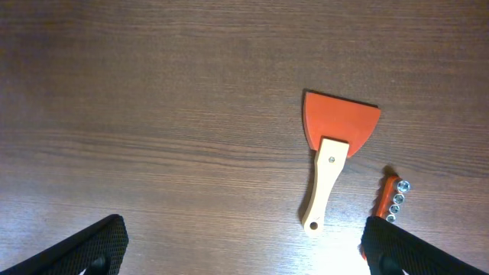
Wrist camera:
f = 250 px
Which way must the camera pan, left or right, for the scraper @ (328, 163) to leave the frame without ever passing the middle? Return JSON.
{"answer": "left"}
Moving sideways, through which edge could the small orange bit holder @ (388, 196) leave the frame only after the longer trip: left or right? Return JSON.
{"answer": "left"}
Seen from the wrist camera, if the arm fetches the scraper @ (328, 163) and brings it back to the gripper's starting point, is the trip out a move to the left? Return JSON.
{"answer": "no"}
